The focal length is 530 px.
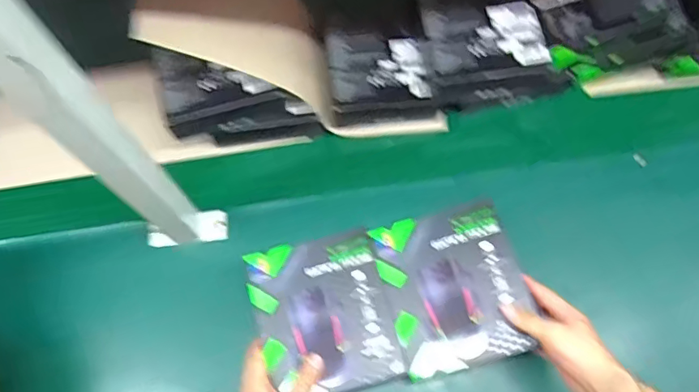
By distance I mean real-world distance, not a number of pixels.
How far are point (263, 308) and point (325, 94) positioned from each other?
0.306 meters

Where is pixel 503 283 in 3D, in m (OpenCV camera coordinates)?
(0.178, 0.101, 0.607)

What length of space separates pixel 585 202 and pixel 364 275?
0.414 m

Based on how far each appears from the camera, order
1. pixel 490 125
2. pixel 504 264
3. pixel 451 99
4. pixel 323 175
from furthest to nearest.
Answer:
pixel 490 125
pixel 323 175
pixel 451 99
pixel 504 264

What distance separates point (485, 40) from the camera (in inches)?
27.27

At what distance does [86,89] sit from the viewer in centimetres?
41.9

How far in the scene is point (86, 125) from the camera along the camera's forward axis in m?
0.430

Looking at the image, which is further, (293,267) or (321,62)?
(321,62)

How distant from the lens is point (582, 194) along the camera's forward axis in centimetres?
83.2

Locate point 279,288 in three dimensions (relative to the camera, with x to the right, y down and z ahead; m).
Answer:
(-0.084, 0.111, 0.629)

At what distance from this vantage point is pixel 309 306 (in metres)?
0.623

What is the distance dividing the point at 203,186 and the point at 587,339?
554 millimetres

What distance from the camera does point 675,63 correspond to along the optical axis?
751mm

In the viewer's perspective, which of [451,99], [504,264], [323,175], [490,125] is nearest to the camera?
[504,264]

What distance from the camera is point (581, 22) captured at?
687mm

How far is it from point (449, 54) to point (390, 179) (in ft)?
0.649

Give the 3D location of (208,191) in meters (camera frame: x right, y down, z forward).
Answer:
(-0.213, -0.007, 0.796)

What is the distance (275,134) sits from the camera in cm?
75.2

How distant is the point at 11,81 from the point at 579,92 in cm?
72.1

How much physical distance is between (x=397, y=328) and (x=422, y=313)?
3.4cm

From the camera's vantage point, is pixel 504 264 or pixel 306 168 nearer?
pixel 504 264

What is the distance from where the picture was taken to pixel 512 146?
2.847ft
